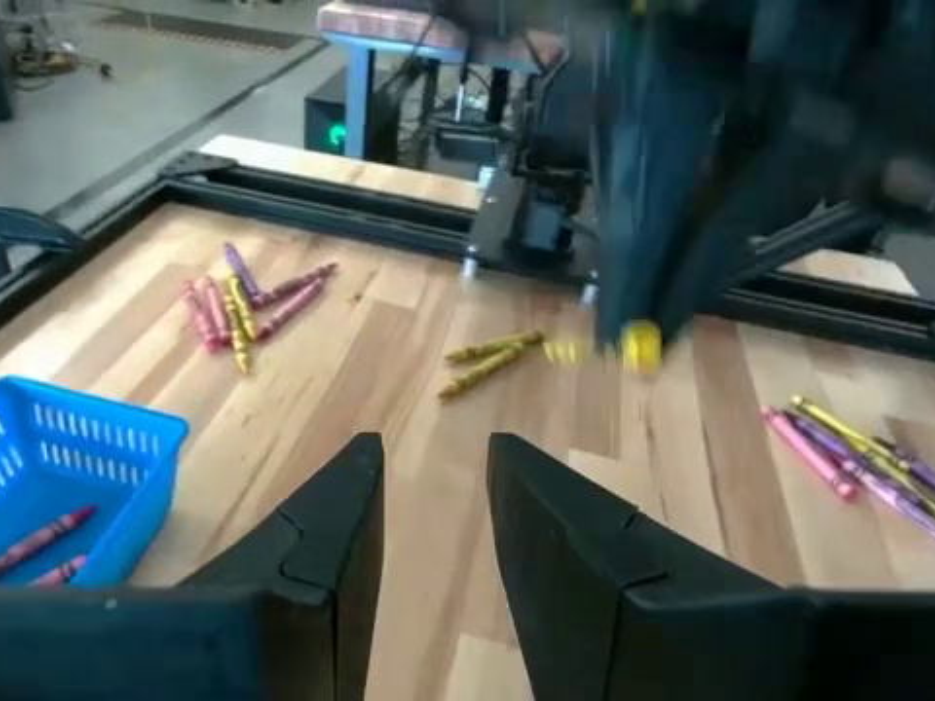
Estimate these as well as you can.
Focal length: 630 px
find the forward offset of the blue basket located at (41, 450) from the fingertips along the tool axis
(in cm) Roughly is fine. 22 centimeters.
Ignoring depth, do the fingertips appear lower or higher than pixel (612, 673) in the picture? Higher.
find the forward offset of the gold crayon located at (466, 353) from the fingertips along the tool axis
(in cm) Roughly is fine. 35 centimeters.
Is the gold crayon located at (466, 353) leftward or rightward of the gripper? Right.
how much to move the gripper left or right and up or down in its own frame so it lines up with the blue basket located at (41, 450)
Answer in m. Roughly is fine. Left: 0.20 meters, down: 0.11 meters.
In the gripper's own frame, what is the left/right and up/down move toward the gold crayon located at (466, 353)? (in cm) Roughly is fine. Right: 5 centimeters, down: 10 centimeters.
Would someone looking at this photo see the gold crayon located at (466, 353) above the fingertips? Yes.
